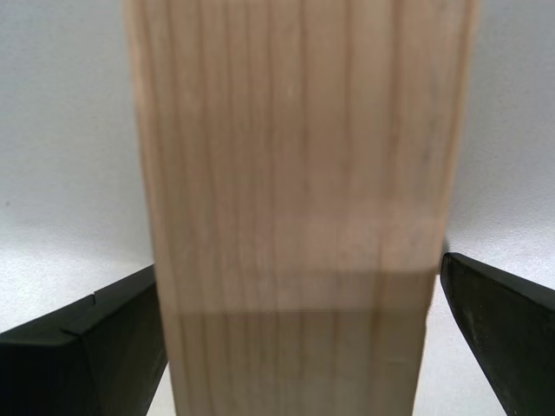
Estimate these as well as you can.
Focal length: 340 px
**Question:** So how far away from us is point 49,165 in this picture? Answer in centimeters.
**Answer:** 10.2 cm

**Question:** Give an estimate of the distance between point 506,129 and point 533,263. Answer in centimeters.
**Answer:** 4.5 cm

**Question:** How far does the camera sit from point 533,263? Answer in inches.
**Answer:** 4.2 in

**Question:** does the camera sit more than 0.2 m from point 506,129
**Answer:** nope

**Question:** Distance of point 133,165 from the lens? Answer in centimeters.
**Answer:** 10.1 cm

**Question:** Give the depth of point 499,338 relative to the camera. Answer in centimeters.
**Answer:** 8.1 cm

